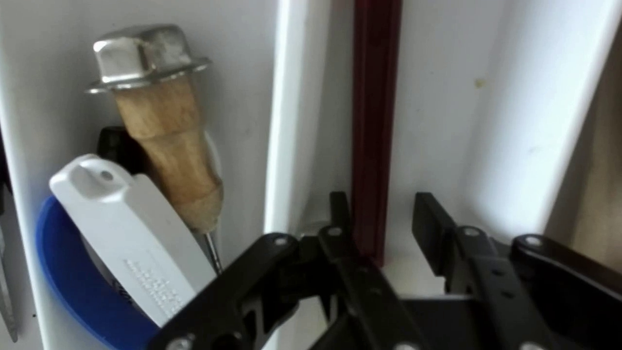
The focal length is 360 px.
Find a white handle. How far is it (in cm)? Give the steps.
Location: (131, 234)
Edges: (99, 257), (169, 203)
Size in pixels = √((169 − 99)² + (257 − 203)²) = 88 px
True size ≈ 3.2 cm
Distance from the camera = focal length × true size / size in pixels = 360 × 3.2 / 88 = 13.1 cm
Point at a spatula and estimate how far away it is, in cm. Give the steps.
Location: (373, 121)
Edges: (352, 130), (392, 133)
Size in pixels = √((392 − 352)² + (133 − 130)²) = 40 px
True size ≈ 1.7 cm
Distance from the camera = focal length × true size / size in pixels = 360 × 1.7 / 40 = 15.3 cm
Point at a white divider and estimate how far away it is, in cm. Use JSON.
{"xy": [286, 116], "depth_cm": 11.7}
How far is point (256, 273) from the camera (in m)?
0.10
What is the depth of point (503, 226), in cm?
14.6
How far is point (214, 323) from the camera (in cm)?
8.4
